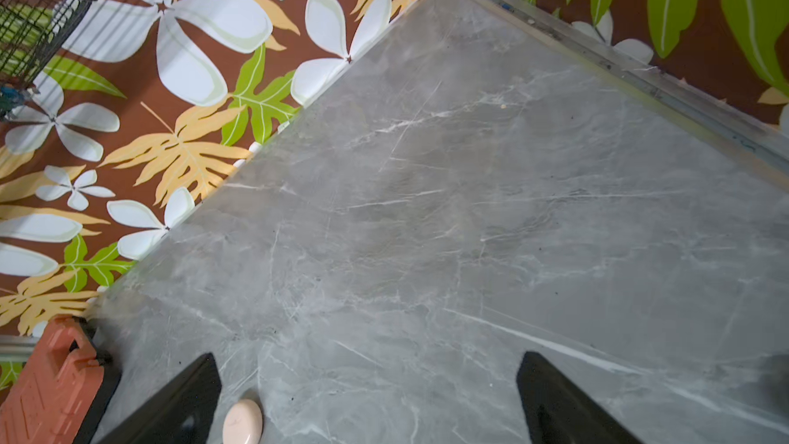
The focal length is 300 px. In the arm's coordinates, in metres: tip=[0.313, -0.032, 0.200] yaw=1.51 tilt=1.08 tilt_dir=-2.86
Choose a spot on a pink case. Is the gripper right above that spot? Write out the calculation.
Pink case: at (243, 429)
Going straight down, the gripper lands at: (492, 380)
Gap right in the image ~ -0.258 m
Gap up in the image ~ -0.045 m
Image right, in the arm's axes = (cos(yaw), sin(yaw)) = (cos(1.51), sin(1.51)) = (0.061, 0.998)
Image up, in the arm's axes = (-sin(yaw), cos(yaw)) = (-0.998, 0.061)
Move = gap right * image right + gap up * image up = -0.258 * (0.061, 0.998) + (-0.045) * (-0.998, 0.061) = (0.029, -0.260) m
Target = tip + move = (0.313, -0.032) + (0.029, -0.260) = (0.342, -0.292) m
Distance to move = sqrt(0.029**2 + (-0.260)**2) = 0.262 m
Lined up (within 0.02 m)? 0.262 >= 0.02, so no
